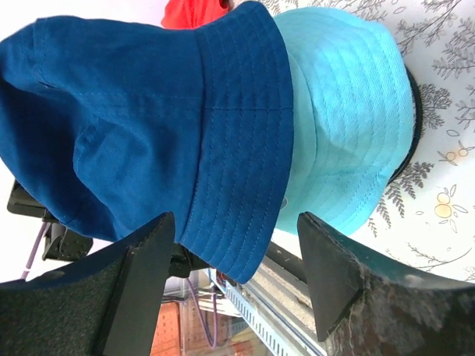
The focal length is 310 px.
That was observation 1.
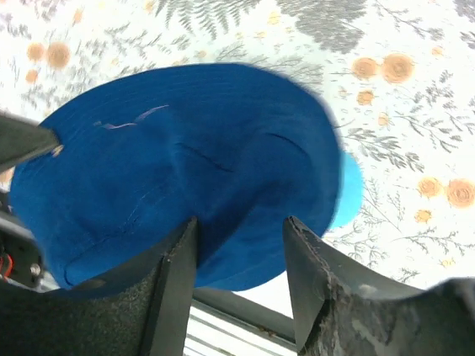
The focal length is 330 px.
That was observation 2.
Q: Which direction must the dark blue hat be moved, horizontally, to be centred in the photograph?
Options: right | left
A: right
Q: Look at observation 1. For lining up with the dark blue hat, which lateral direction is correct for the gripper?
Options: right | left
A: left
